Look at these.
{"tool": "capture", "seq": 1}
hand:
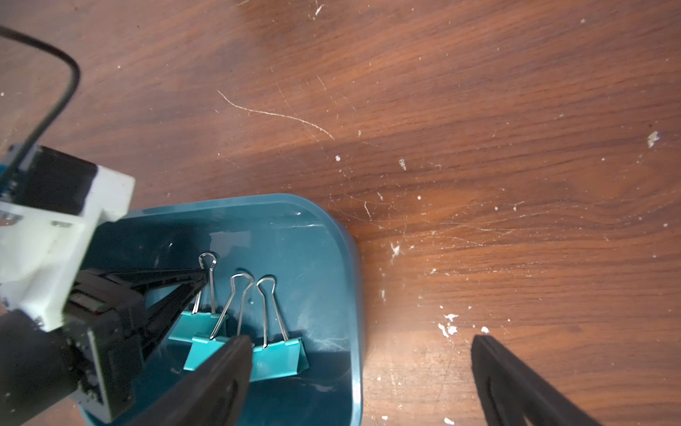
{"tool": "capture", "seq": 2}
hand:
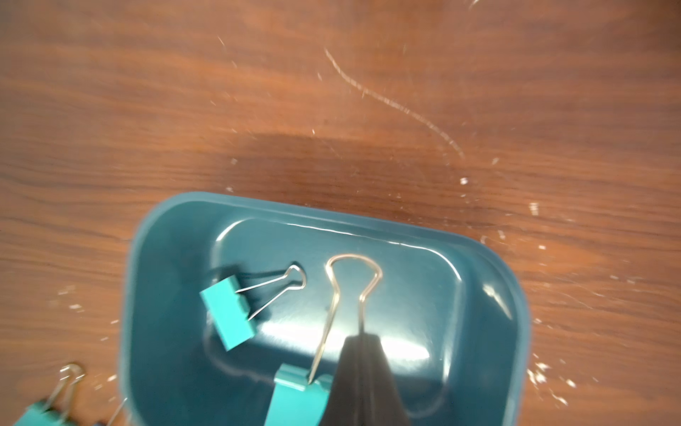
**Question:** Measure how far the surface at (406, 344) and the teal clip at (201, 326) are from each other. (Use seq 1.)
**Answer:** 19.8 cm

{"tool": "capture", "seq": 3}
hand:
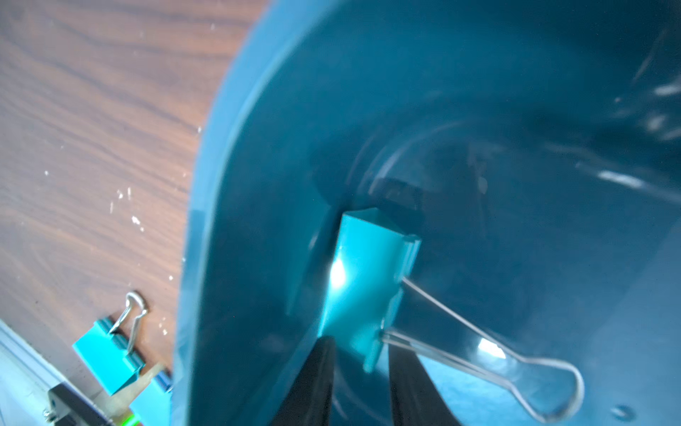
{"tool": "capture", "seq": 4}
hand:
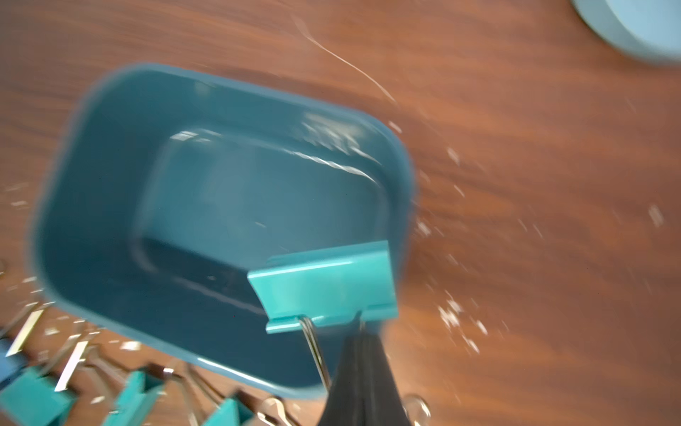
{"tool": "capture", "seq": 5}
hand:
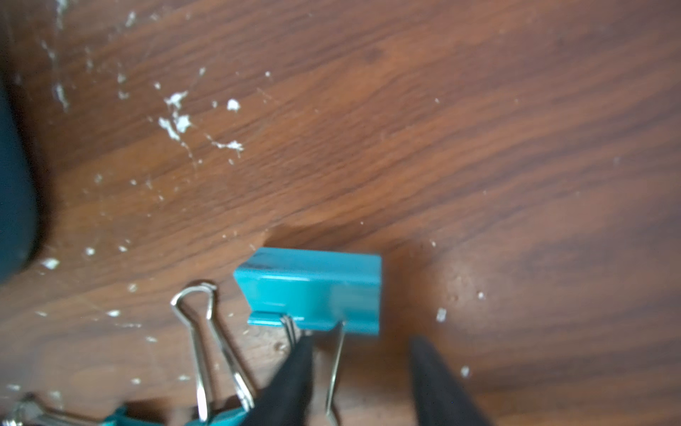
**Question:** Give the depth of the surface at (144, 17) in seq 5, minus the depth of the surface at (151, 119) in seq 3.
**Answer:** -2.7 cm

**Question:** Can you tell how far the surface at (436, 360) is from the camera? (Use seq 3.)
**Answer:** 10.3 cm

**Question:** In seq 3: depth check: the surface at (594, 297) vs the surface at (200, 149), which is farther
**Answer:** the surface at (200, 149)

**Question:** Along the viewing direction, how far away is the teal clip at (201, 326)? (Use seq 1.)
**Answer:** 23.7 cm

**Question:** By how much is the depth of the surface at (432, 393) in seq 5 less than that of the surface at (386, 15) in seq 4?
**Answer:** 17.8 cm

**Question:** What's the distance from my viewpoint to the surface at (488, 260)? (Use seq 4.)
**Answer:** 20.1 cm

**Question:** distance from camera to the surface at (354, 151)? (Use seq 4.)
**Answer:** 20.1 cm

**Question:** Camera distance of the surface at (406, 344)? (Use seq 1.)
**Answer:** 19.3 cm

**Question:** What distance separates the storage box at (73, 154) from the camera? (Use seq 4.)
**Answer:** 17.9 cm

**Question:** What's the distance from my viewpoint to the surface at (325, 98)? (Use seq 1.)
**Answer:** 22.3 cm

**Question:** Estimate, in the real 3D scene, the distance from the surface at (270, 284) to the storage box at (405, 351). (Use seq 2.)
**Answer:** 12.8 cm

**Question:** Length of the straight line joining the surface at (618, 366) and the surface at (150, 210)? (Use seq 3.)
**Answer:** 22.6 cm

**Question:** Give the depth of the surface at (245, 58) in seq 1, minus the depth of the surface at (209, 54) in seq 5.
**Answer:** 14.7 cm

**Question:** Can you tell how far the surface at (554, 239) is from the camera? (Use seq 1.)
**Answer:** 17.3 cm

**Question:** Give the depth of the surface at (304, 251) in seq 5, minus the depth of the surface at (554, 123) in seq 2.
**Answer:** -9.5 cm

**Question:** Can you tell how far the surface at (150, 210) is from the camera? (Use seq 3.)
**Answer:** 14.4 cm

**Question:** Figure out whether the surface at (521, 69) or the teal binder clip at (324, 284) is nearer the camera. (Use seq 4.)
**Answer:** the teal binder clip at (324, 284)

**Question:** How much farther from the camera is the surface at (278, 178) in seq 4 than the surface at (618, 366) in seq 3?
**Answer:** 14.3 cm

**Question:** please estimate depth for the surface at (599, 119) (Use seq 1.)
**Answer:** 17.1 cm

